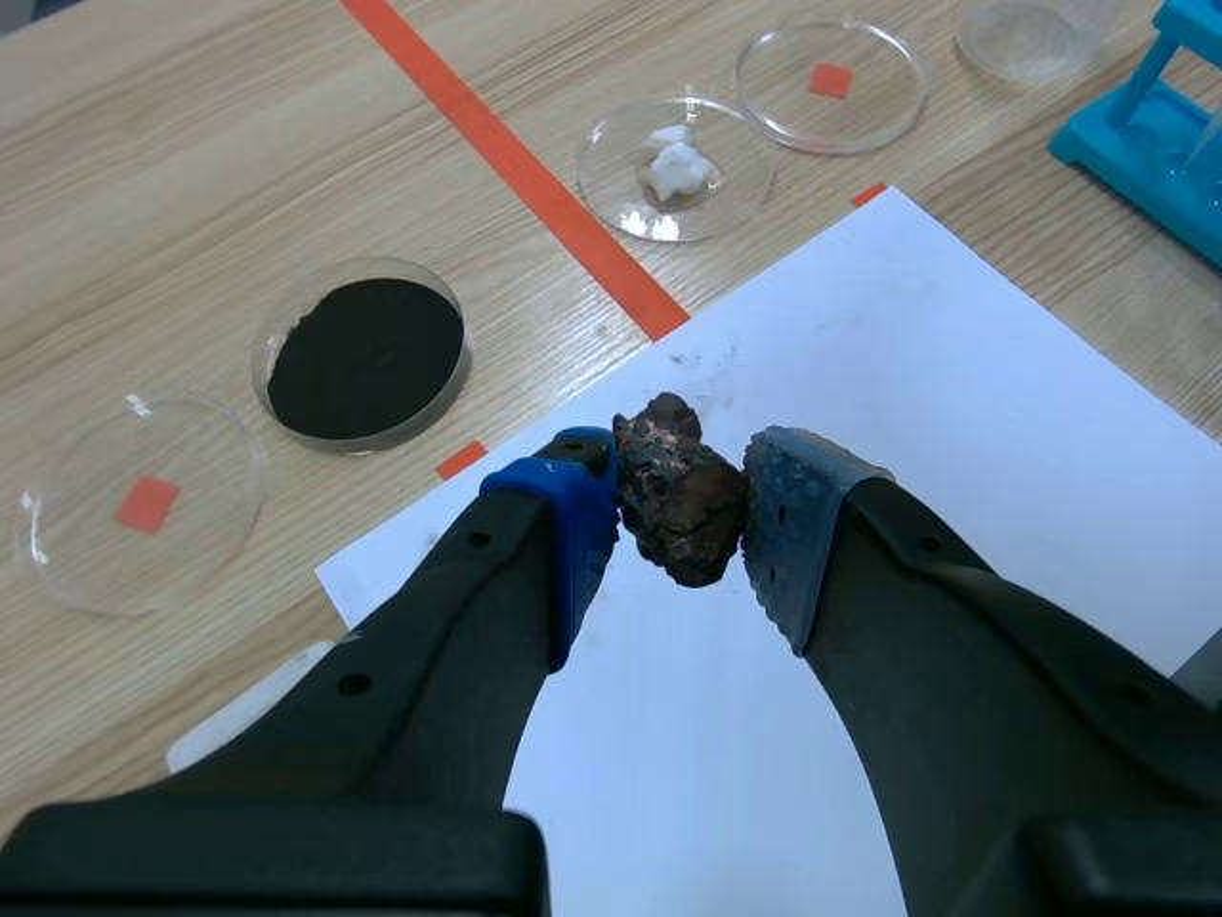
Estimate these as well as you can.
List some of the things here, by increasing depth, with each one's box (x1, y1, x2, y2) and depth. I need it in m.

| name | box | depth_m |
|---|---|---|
| white paper sheet | [317, 191, 1222, 917] | 0.243 |
| clear petri dish | [19, 395, 263, 617] | 0.291 |
| black powder | [267, 279, 464, 439] | 0.310 |
| blue test tube rack | [1050, 0, 1222, 267] | 0.329 |
| white cotton ball | [643, 143, 714, 203] | 0.333 |
| white cotton ball | [645, 124, 693, 153] | 0.343 |
| clear petri dish | [577, 96, 775, 243] | 0.354 |
| clear petri dish | [735, 19, 930, 155] | 0.368 |

